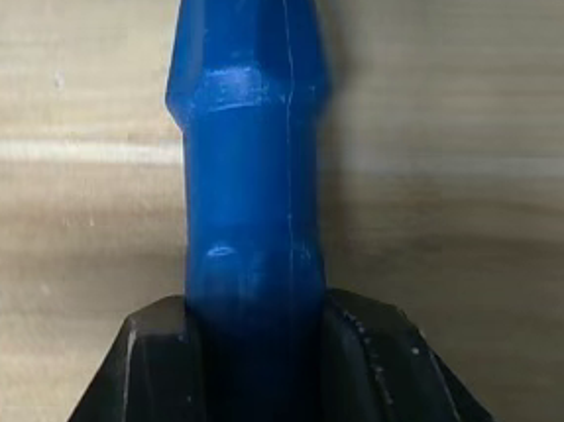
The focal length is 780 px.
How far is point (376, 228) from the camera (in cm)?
11.6
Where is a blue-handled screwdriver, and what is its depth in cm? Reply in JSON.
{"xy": [248, 191], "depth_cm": 9.6}
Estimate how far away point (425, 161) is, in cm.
11.8
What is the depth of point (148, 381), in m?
0.076
